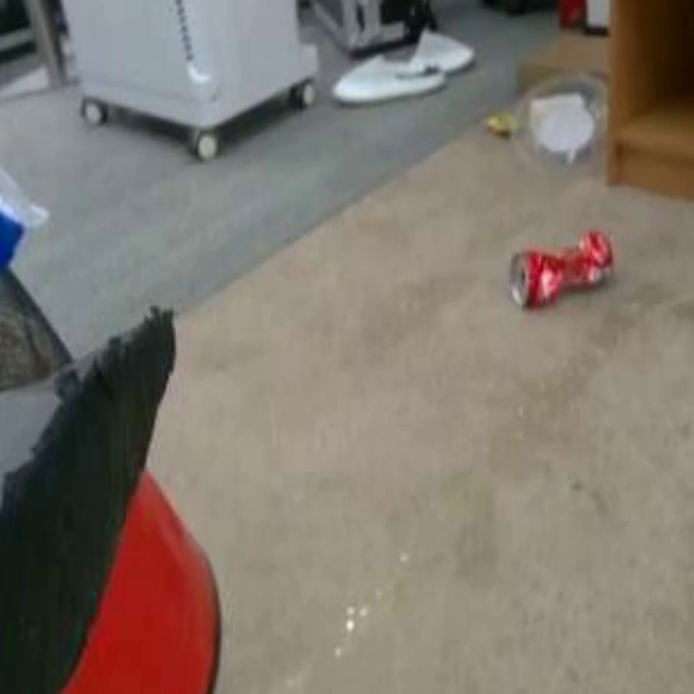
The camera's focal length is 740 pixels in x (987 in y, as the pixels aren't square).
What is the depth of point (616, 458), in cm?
74.7
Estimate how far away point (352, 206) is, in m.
1.294
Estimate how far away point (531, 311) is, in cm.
96.5
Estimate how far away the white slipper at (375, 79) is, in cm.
174.1
